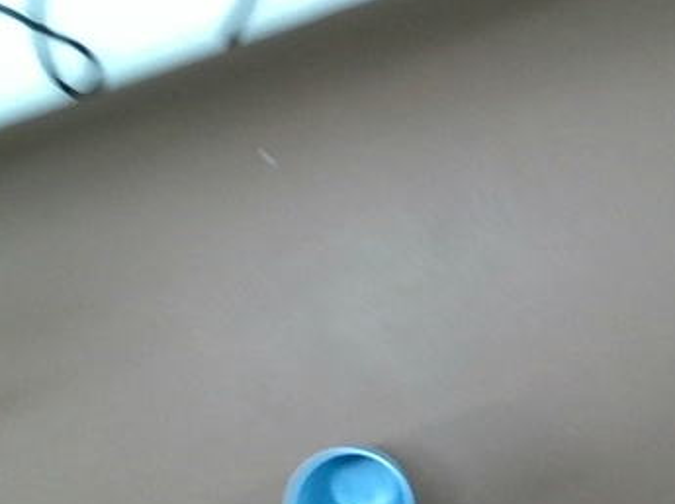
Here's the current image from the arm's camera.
**Question:** Let me know the depth of the point at (286, 329).
[a] 50.2 in [b] 241.3 in [c] 22.9 in [d] 110.0 in
**Answer:** c

**Question:** Camera distance of the point at (439, 462)?
[a] 12.5 in [b] 7.3 in [c] 21.5 in
**Answer:** c

**Question:** The point at (200, 245) — depth?
[a] 23.7 in [b] 44.5 in
**Answer:** a

**Question:** Say the depth of the point at (139, 247).
[a] 13.1 in [b] 43.9 in [c] 24.0 in
**Answer:** c

**Question:** Camera distance of the point at (357, 94)?
[a] 44.2 in [b] 23.9 in
**Answer:** b

**Question:** What's the distance to the point at (327, 118) from the camera position?
[a] 3.8 in [b] 7.1 in [c] 13.0 in [d] 23.9 in
**Answer:** d

**Question:** The point at (175, 440) is how far from the camera?
[a] 35.6 in [b] 22.8 in
**Answer:** b

